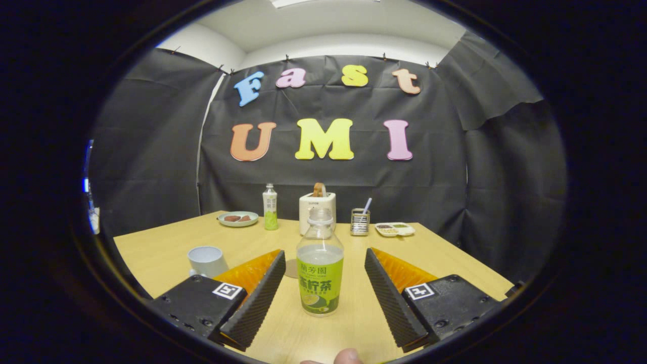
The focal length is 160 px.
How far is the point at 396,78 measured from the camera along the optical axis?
2.423 feet

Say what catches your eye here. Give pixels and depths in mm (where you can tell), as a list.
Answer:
- white cup (206, 260): 183 mm
- white toaster (307, 214)
- small divided dish (395, 229): 566 mm
- wooden table (162, 247)
- round brownish coaster (291, 268): 315 mm
- metal holder (360, 221): 566 mm

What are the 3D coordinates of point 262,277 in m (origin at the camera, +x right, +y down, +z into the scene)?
(-0.047, 0.075, 0.091)

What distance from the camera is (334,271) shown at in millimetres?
163

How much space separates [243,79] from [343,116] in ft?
3.031

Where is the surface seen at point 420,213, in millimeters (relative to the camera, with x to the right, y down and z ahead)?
(471, 164, 726)

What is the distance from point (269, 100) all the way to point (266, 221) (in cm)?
82.4

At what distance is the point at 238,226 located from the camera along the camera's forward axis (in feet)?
1.841

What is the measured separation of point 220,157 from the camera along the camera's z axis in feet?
2.786

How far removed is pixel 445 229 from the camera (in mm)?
686

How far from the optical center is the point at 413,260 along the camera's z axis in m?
0.330

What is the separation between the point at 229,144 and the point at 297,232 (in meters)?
0.768

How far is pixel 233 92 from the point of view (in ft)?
2.878

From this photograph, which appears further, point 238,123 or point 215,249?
point 238,123

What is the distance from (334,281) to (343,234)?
42.5cm

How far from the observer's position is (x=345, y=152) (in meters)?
0.800

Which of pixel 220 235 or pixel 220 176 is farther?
pixel 220 176
